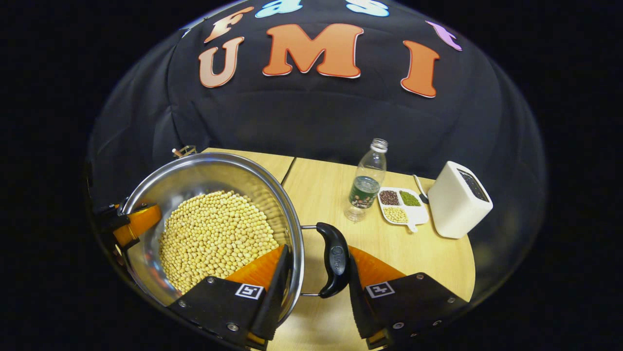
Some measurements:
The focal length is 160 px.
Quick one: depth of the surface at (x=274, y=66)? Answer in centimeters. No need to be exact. It's about 41 cm away.
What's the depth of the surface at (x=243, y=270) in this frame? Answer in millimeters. Somewhere near 86 mm.
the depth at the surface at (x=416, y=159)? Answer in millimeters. Roughly 584 mm from the viewpoint.
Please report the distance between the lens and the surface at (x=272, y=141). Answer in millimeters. I'd estimate 653 mm.
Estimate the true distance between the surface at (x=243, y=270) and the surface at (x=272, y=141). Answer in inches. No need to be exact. I get 25 in.
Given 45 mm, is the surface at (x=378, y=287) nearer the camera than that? No
